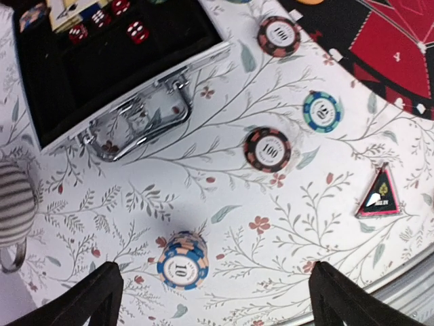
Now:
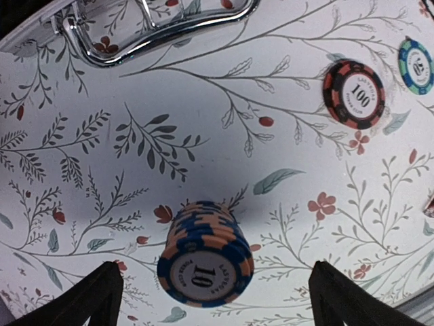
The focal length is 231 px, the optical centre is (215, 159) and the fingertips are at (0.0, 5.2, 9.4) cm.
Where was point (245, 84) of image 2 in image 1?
[194, 160]
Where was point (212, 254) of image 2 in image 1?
[182, 257]
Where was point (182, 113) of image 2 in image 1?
[161, 182]
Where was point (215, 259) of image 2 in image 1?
[184, 260]
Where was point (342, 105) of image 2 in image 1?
[256, 161]
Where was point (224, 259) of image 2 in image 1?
[189, 259]
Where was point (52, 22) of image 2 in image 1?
[75, 139]
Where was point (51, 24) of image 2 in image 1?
[74, 139]
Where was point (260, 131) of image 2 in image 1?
[208, 186]
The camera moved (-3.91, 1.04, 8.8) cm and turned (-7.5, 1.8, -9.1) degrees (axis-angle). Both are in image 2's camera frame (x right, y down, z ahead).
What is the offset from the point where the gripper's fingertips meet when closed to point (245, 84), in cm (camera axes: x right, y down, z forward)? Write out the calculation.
In image 1: (194, 160)
Lens distortion: small
Corrected for the turn = (194, 160) rotated by (7.5, -1.8, 9.1) degrees = (189, 126)
Disparity in x = 189 - 245 = -56 px
Pixels from centre = 189 - 215 = -26 px
Depth = (focal length · move right - pixels from centre · move ahead) / disparity = (231 · (-3.91) - (-26) · 8.8) / (-56) = (-903.21 - (-228.8)) / (-56) = -674.41 / (-56) = 12.0 cm
Right of the camera ≈ 1.7 cm
Down from the camera ≈ -4.1 cm
Offset = (right, down, depth) - fingertips = (1.7, -4.1, 12.0) - (0.0, 5.2, 9.4) = (1.7, -9.3, 2.6) cm
Between the fingers? no
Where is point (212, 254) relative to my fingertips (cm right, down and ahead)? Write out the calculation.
In image 1: (182, 257)
Lens distortion: too large to triangulate
Estimated depth ≈ 8.6 cm
Right of the camera ≈ -0.1 cm
Down from the camera ≈ 3.7 cm
Offset = (right, down, depth) - fingertips = (-0.1, 3.7, 8.6) - (0.0, 5.2, 9.4) = (-0.1, -1.5, -0.8) cm
Between the fingers? maybe
